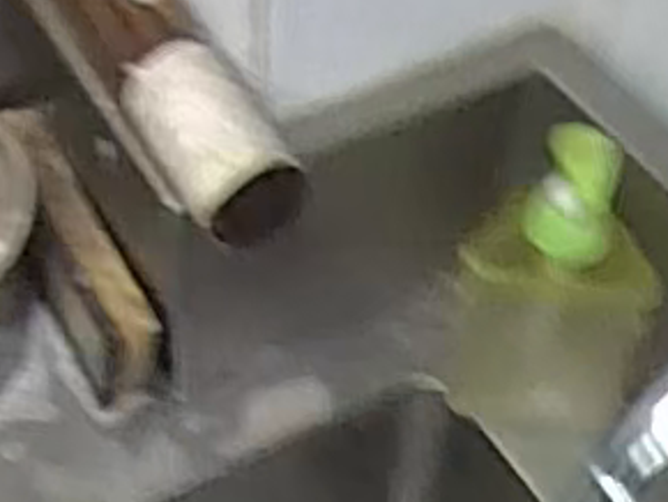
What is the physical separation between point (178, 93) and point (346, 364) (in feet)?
0.712

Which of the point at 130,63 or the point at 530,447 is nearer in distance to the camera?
the point at 130,63

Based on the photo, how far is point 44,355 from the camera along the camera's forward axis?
2.435 ft

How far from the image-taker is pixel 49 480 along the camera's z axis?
0.698 metres

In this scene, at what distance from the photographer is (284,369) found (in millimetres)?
753

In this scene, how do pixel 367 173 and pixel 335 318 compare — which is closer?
pixel 367 173

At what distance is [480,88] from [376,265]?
10.8 centimetres

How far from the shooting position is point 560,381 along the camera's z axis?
0.711 m

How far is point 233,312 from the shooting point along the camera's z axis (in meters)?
0.729

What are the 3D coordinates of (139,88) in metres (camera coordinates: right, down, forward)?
(-0.090, -0.075, 0.625)

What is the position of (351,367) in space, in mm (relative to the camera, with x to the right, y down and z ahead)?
(9, 65, 759)

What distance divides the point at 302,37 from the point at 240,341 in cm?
16.8

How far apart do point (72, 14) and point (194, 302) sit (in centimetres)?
16.3

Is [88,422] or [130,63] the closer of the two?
[130,63]

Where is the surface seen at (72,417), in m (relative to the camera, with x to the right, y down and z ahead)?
(-0.140, 0.090, 0.721)

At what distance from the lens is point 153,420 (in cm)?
72.3

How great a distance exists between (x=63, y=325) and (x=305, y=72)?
0.191 metres

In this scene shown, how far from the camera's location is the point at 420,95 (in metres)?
0.689

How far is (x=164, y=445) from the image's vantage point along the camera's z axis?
0.711m

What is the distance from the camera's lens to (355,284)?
0.730 metres

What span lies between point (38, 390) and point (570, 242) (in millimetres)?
294
